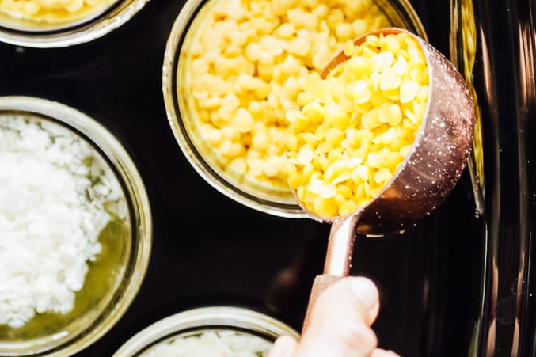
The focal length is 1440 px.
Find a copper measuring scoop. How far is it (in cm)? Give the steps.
Location: (414, 172)
Edges: (306, 320), (457, 70)
Size in the image = √((457 − 306)² + (320 − 70)²) = 292 px
Physical size ≈ 7.6 cm
Distance = focal length × physical size ÷ size in the image = 1440 × 7.6 ÷ 292 = 37.5 cm
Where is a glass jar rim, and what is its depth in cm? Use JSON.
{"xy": [203, 2], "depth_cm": 42.0}
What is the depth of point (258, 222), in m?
0.428
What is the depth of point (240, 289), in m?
0.431
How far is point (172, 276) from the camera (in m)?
0.431
